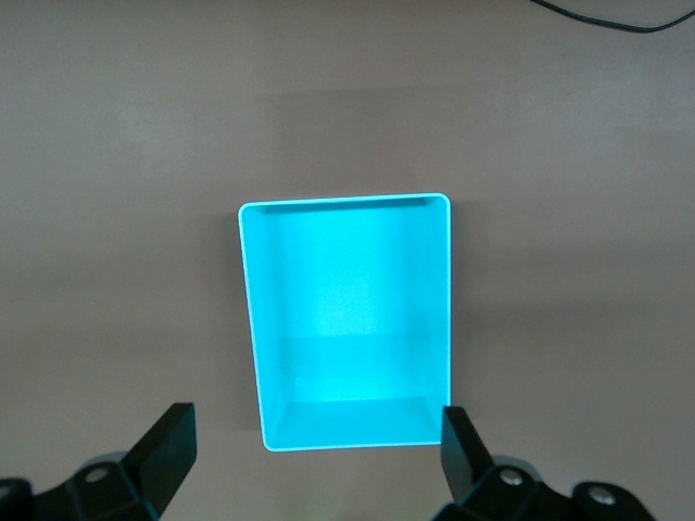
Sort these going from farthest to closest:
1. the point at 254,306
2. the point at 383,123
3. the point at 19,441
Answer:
the point at 19,441 → the point at 383,123 → the point at 254,306

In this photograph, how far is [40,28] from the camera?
0.521 metres

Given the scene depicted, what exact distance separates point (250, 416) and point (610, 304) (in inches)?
21.41

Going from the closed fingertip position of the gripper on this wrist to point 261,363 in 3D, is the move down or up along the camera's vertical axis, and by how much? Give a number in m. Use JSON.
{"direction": "down", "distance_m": 0.065}

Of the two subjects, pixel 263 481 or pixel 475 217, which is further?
pixel 263 481

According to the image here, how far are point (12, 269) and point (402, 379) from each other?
571 millimetres

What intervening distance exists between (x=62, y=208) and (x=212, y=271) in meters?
0.218

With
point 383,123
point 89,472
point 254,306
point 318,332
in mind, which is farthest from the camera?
point 318,332

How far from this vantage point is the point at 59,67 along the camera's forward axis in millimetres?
530

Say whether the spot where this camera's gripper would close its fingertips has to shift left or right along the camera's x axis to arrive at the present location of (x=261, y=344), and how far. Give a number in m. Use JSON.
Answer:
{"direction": "left", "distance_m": 0.100}

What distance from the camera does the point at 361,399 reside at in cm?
60.9

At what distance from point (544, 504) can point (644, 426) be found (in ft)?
2.230

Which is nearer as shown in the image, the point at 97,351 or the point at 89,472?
the point at 89,472

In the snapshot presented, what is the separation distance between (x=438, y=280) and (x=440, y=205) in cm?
9.2

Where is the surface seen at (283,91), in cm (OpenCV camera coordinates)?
(-8.5, -21.8, 53.4)

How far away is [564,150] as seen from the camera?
546mm

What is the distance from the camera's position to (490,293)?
1.916 feet

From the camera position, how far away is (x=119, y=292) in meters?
0.588

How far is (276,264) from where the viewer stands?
57.1 cm

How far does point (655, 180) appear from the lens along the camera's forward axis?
55.2 cm

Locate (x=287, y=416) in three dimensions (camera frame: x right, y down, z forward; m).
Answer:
(-0.087, 0.213, 0.578)

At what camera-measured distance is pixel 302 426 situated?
1.829 feet

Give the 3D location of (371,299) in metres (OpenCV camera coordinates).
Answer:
(0.030, 0.051, 0.582)

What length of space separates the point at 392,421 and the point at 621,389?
34.6 centimetres

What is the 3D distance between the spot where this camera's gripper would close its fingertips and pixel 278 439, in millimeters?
413

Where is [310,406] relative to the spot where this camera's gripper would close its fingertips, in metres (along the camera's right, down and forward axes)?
(-0.047, 0.147, 0.436)

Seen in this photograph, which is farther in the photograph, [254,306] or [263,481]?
[263,481]
